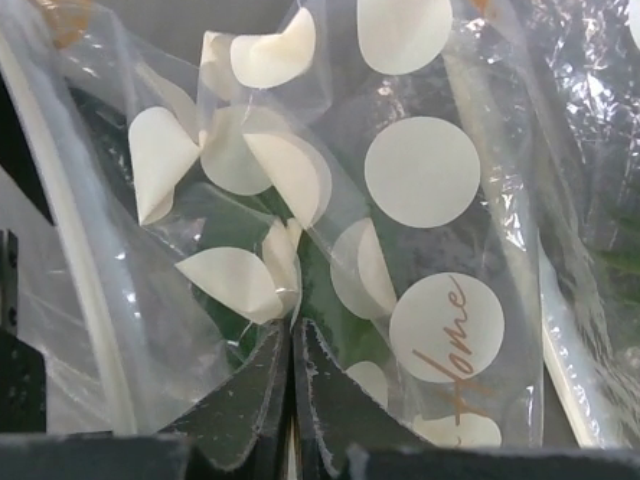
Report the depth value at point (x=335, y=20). Roughly 14.9 cm
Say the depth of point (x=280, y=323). Roughly 13.8 cm
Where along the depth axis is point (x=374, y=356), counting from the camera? Roughly 15.1 cm
